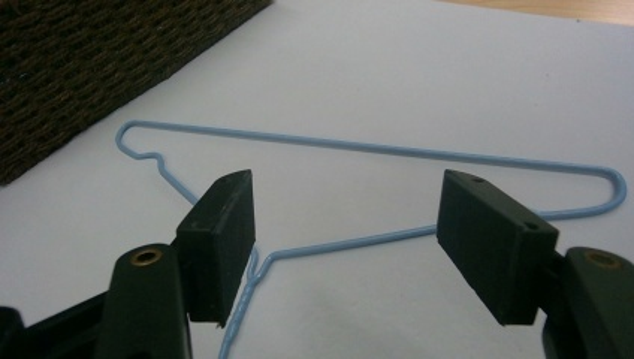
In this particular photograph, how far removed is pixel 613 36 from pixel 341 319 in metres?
0.321

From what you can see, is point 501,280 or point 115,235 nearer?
point 501,280

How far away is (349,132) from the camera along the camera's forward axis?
261 mm

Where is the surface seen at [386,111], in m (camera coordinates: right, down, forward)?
(0.058, -0.056, 0.268)

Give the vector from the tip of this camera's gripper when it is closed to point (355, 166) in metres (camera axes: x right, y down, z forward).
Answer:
(0.019, -0.016, 0.126)

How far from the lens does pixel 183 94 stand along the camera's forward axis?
13.33 inches

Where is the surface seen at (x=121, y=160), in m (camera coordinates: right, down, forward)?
(-0.176, -0.017, 0.292)

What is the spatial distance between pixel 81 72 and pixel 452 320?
0.367 m

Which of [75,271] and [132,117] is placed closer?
[75,271]

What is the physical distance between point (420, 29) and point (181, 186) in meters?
0.277

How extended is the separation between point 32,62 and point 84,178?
0.108 metres

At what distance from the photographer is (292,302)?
187mm

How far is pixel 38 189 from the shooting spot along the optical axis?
0.951 feet

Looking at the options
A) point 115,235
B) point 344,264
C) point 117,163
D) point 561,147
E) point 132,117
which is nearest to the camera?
point 344,264

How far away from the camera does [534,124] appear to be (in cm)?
23.2

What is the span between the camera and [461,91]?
26.5 cm

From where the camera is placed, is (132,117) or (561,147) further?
(132,117)

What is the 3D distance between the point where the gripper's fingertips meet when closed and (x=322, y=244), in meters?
0.099

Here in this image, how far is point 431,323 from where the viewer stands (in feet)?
0.547

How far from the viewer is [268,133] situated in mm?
273

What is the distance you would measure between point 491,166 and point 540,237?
6.50 inches

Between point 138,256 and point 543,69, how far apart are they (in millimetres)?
316

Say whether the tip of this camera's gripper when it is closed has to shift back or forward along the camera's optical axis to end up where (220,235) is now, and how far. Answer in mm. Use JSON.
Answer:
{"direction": "back", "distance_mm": 43}

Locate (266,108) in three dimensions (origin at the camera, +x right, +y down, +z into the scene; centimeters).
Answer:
(-4.6, -6.5, 29.9)

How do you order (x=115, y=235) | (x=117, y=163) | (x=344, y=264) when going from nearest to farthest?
(x=344, y=264)
(x=115, y=235)
(x=117, y=163)

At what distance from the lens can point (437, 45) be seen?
0.309m

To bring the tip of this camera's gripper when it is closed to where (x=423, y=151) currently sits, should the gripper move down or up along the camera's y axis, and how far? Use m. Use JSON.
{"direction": "up", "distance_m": 0.026}
